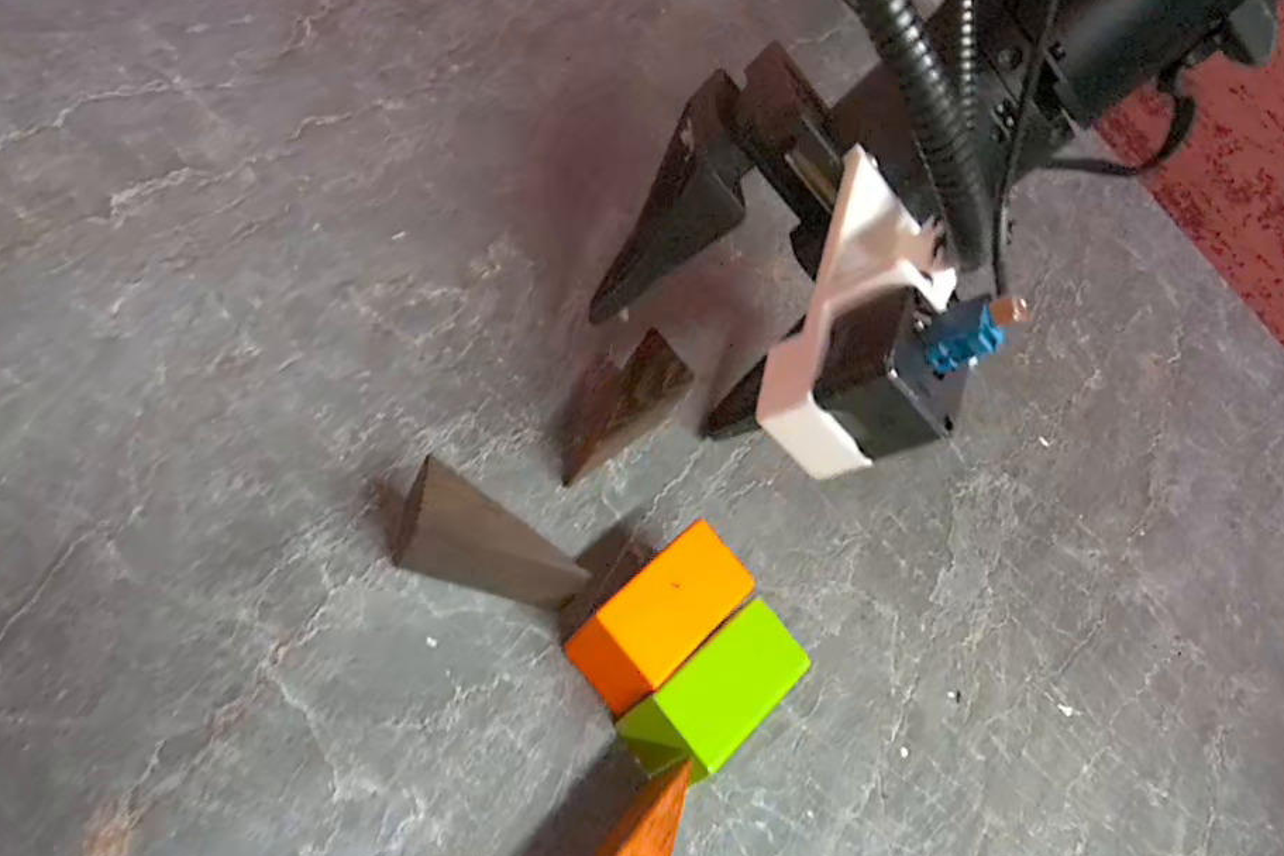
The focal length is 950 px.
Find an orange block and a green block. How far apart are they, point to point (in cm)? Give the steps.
Orange block: pixel (689, 590), depth ≈ 32.1 cm
Green block: pixel (689, 725), depth ≈ 29.9 cm
Gap across the image ≈ 3.9 cm
Depth gap = 32.1 - 29.9 = 2.2 cm
Straight-line distance = √(gap across the image² + depth gap²) = √(3.9² + 2.2²) = 4.5 cm
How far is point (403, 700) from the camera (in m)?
0.298
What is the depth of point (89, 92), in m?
0.349
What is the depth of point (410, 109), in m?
0.409
